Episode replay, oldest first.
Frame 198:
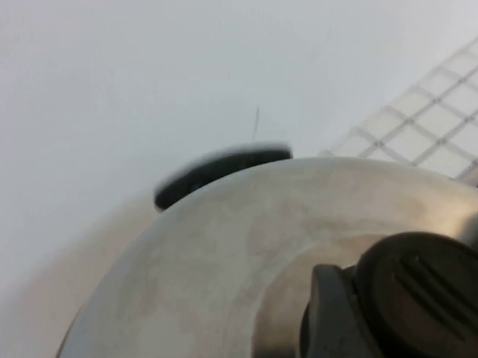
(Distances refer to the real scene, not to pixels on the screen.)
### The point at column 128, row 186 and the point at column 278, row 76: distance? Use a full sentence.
The straight-line distance between the point at column 128, row 186 and the point at column 278, row 76 is 155 millimetres.

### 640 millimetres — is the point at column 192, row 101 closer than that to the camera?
yes

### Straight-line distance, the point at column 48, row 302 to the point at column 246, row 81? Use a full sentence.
The vector from the point at column 48, row 302 to the point at column 246, row 81 has a length of 224 millimetres.

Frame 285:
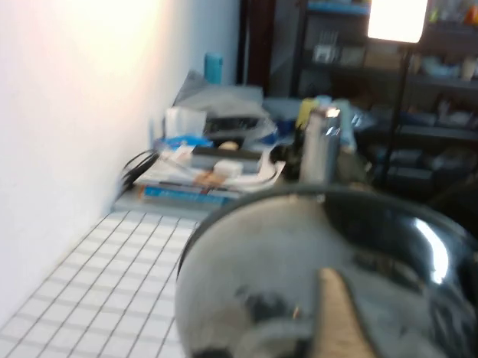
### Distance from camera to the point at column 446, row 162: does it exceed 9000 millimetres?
no

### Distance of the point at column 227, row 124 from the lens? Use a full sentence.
The image puts the point at column 227, row 124 at a depth of 1788 millimetres.

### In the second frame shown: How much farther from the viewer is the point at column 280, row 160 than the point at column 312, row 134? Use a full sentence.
The point at column 280, row 160 sits deeper in the scene than the point at column 312, row 134, by 287 millimetres.

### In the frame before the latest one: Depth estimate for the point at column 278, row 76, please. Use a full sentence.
The point at column 278, row 76 sits 390 millimetres from the camera.

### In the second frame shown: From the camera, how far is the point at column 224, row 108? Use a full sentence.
The camera is separated from the point at column 224, row 108 by 1795 millimetres.

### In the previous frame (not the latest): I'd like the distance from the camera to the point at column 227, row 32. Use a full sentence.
The point at column 227, row 32 appears at a camera distance of 332 millimetres.

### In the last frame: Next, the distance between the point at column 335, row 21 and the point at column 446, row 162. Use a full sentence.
Between the point at column 335, row 21 and the point at column 446, row 162, the distance is 1472 millimetres.

